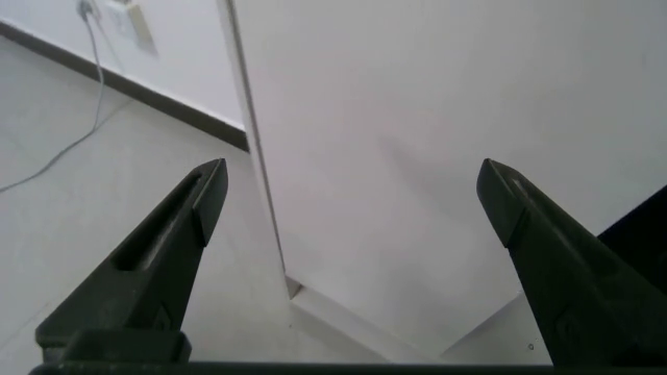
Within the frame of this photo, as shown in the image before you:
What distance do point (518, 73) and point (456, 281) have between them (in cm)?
25.5

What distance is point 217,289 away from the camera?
0.765 meters

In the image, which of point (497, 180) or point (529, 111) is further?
point (529, 111)

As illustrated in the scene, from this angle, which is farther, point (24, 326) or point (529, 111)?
point (24, 326)

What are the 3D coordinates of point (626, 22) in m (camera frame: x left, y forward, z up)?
(-0.138, 0.160, 0.076)

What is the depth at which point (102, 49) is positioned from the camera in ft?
3.285

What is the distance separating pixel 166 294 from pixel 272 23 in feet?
0.729

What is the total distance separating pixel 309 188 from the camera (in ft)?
1.269

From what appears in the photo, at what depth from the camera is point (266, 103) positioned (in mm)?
317

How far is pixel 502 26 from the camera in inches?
7.28

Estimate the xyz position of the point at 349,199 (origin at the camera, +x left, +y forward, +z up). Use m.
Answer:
(-0.019, 0.366, -0.015)

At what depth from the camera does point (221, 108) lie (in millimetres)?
907

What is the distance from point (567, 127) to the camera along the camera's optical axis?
20.7cm

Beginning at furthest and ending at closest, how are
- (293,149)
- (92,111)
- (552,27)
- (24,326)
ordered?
(92,111) > (24,326) > (293,149) > (552,27)

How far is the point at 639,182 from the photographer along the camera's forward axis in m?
0.209

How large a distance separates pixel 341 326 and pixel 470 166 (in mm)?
552

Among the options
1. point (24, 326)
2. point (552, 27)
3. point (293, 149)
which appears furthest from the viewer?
point (24, 326)

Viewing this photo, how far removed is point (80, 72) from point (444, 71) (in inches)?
53.59

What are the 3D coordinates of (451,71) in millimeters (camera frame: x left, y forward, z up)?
(-75, 216, 72)

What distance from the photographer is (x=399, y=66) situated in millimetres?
230

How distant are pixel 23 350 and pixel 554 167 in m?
0.966

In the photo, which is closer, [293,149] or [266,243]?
[293,149]
